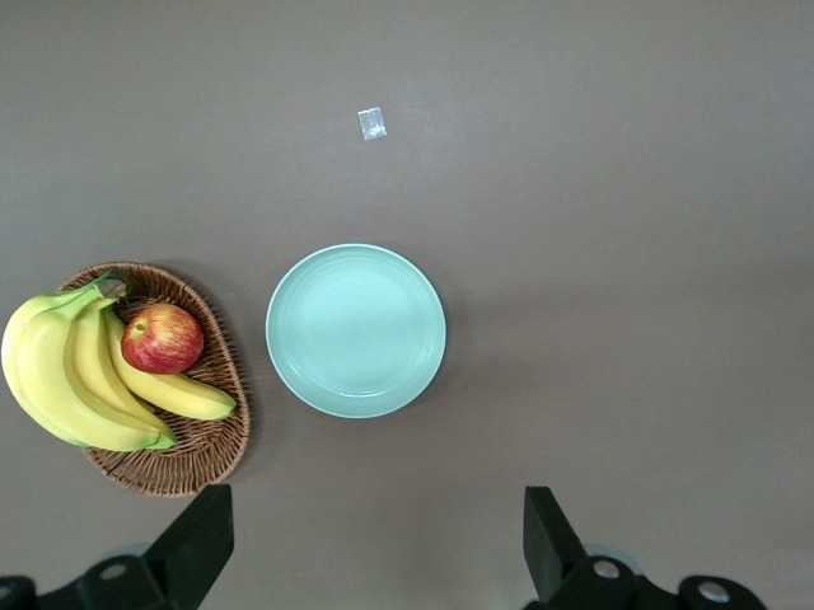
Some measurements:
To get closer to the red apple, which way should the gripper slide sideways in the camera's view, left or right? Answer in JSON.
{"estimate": "left"}
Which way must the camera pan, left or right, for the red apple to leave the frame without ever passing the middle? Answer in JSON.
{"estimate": "right"}
